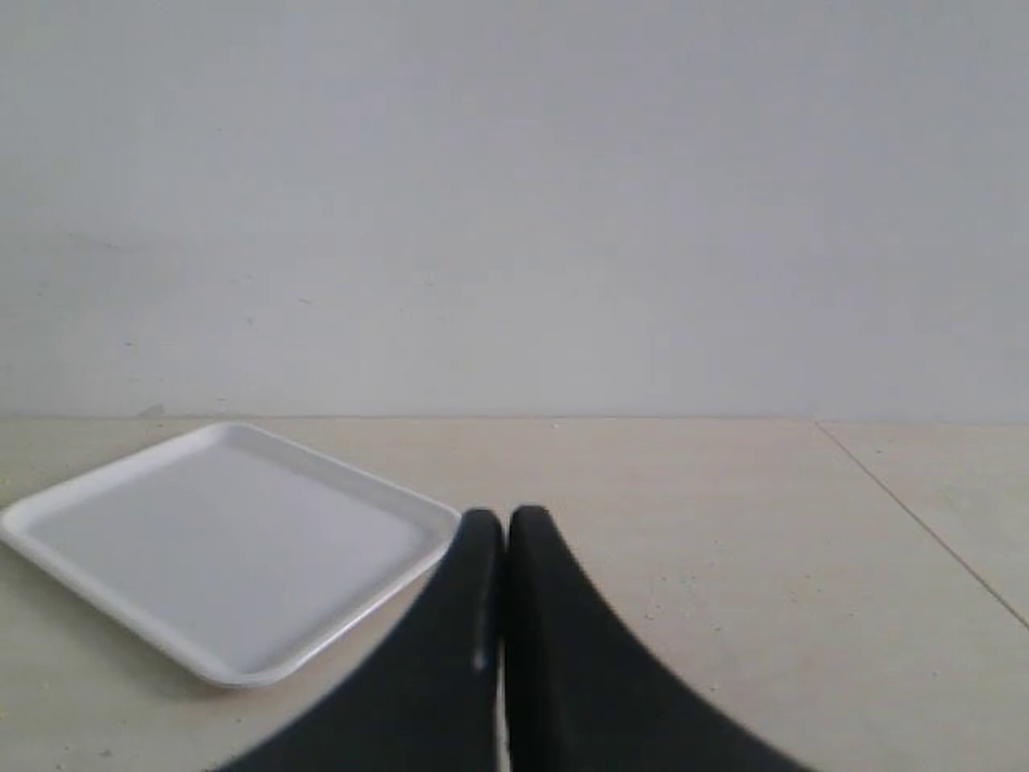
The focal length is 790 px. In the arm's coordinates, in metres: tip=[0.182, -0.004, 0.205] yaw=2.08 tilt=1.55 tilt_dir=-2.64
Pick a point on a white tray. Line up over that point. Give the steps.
White tray: pixel (241, 547)
Spot straight below the gripper: below the picture
Gap right in the picture ≈ -0.161 m
Gap up in the picture ≈ 0.329 m
Picture right, in the arm's axes = (cos(yaw), sin(yaw)) = (cos(2.08), sin(2.08)) = (-0.487, 0.873)
Picture up, in the arm's axes = (-sin(yaw), cos(yaw)) = (-0.873, -0.487)
Move = gap right × picture right + gap up × picture up = -0.161 × (-0.487, 0.873) + 0.329 × (-0.873, -0.487) = (-0.209, -0.301) m
New position = tip + move = (0.182, -0.004) + (-0.209, -0.301) = (-0.027, -0.305) m
Length of the move = √((-0.209)² + (-0.301)²) = 0.366 m
Lined up before the move (within 0.02 m)? 0.366 ≥ 0.02, so no
